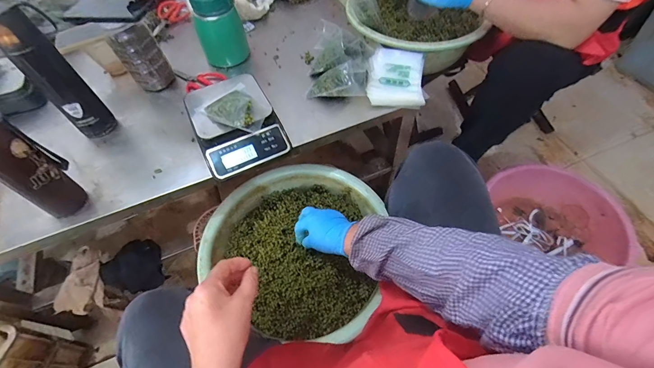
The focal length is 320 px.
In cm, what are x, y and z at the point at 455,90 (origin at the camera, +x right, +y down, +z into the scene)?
(52.2, -37.9, 129.6)

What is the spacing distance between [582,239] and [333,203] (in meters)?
0.852

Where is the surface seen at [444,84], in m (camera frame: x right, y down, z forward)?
(0.480, -0.408, 1.307)

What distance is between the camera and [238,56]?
76.7 centimetres

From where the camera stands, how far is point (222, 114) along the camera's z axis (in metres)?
0.563

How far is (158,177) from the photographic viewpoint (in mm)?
598

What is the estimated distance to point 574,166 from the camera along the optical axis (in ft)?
3.575

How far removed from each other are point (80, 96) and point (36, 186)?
8.15 inches

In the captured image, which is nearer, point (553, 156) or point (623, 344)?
point (623, 344)

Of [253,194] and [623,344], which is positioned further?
[253,194]

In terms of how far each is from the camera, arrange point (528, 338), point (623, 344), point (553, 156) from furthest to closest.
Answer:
point (553, 156), point (528, 338), point (623, 344)

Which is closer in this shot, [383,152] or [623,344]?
[623,344]

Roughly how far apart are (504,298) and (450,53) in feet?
2.317

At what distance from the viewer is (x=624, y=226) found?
35.52 inches

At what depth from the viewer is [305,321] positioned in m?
0.583

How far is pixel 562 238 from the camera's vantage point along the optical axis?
3.125 feet

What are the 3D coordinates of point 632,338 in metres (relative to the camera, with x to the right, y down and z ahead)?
(0.179, 0.091, 0.188)

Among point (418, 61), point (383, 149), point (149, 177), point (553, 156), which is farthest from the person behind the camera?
point (553, 156)

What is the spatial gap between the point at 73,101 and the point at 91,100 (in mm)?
33

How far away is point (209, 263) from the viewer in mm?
624

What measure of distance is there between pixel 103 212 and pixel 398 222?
1.645 feet

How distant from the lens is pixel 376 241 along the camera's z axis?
1.482 feet

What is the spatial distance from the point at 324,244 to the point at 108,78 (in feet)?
2.227
